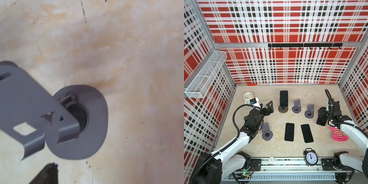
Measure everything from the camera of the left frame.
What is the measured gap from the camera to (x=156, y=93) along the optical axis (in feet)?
0.676

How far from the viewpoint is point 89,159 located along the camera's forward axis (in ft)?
0.734

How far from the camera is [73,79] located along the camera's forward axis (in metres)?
0.249

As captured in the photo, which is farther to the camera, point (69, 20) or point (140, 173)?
point (69, 20)

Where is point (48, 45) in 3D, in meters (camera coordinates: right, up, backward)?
(-0.060, 0.064, -0.274)

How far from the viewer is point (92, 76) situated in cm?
24.0

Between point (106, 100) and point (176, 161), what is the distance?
0.327 feet

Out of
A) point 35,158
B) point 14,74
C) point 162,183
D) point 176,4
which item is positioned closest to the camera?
point 14,74

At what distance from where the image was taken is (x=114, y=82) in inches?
8.94

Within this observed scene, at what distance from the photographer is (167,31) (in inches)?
8.35

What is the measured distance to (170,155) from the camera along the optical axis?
0.626 ft

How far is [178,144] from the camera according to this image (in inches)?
7.45

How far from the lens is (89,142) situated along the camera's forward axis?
0.744 ft

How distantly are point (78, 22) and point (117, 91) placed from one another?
112 mm

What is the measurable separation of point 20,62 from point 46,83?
5.3cm

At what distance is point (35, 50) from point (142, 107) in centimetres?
17.0

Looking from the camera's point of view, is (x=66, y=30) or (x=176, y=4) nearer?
(x=176, y=4)

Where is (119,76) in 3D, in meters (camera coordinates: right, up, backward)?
(0.035, 0.018, -0.226)

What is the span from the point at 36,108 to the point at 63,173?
0.109 metres

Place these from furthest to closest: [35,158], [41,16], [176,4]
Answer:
[41,16], [35,158], [176,4]

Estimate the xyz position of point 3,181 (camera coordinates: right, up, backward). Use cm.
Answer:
(-10.4, -10.1, -26.0)

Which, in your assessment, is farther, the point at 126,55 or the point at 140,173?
the point at 126,55

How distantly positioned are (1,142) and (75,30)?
0.169 m
